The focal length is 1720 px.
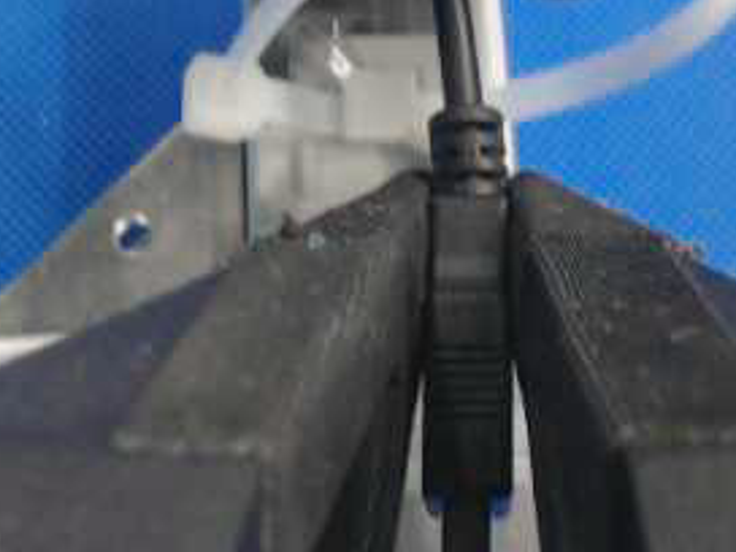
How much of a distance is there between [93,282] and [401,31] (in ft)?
0.138

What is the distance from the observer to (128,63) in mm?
218

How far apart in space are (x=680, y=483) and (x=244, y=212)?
11.5 cm

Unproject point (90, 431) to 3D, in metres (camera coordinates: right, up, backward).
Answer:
(-0.013, -0.007, -0.080)

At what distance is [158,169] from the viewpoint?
186 millimetres

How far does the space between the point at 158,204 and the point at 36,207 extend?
1.23 inches

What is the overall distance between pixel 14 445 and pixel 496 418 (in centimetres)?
8.1

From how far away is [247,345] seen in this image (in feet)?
0.314

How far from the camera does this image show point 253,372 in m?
0.091

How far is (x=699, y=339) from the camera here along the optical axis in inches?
3.81

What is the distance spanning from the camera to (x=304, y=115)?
17.7 centimetres

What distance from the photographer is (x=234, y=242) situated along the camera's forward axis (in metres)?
0.185

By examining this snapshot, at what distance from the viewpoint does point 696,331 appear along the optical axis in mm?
98

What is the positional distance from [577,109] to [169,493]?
14.9 cm

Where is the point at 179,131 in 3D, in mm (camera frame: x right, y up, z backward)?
(-20, 16, -187)

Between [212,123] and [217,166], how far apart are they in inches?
0.43

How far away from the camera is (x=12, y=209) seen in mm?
211

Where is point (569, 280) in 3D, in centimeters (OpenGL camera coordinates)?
(1.3, 0.0, -11.3)
